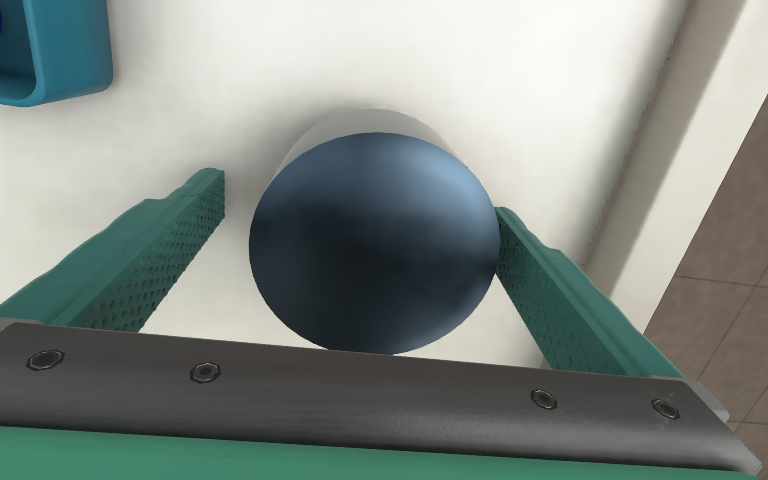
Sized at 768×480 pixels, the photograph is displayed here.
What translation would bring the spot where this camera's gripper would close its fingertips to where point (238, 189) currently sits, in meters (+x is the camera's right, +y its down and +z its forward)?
(-0.063, -0.012, 0.008)

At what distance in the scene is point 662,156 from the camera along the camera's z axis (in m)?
0.196

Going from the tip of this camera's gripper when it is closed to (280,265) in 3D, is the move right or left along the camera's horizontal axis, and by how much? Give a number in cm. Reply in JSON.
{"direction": "left", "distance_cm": 2.5}

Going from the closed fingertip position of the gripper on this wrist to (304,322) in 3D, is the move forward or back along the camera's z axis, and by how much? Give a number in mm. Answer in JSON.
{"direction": "back", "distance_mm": 48}

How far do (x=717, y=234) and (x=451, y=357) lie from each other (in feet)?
4.683

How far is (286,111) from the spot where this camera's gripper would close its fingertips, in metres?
0.059

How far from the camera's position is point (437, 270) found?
0.152 meters

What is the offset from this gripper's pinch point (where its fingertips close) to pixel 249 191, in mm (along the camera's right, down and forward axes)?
(-57, -11, 8)

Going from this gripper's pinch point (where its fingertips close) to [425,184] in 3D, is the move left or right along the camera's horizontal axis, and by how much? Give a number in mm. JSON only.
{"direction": "right", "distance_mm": 25}

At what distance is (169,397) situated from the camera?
0.063 metres

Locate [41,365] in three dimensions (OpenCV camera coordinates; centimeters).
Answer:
(-5.2, 1.9, 6.4)

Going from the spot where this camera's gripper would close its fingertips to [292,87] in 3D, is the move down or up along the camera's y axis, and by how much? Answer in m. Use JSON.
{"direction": "up", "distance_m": 0.057}

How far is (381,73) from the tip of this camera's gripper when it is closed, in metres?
0.065

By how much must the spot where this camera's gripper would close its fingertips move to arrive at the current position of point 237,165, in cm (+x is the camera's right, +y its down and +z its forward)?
(-6.1, -2.3, 0.2)

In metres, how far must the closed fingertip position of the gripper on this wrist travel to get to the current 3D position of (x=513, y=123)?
0.087

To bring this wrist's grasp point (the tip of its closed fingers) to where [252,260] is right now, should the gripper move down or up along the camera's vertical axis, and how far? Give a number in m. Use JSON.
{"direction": "down", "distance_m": 0.021}

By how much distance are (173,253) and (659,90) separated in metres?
0.226

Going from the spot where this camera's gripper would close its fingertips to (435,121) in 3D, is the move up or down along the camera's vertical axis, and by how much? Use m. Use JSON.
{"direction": "up", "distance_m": 0.044}

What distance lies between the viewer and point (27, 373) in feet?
0.207
